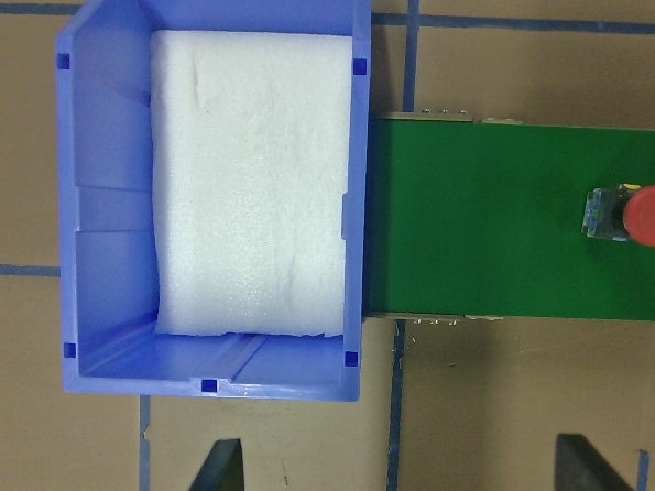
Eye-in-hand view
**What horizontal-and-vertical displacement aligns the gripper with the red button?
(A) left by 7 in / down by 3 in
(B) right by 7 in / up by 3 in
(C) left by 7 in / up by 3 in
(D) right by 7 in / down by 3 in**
B

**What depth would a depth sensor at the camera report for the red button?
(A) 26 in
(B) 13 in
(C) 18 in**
B

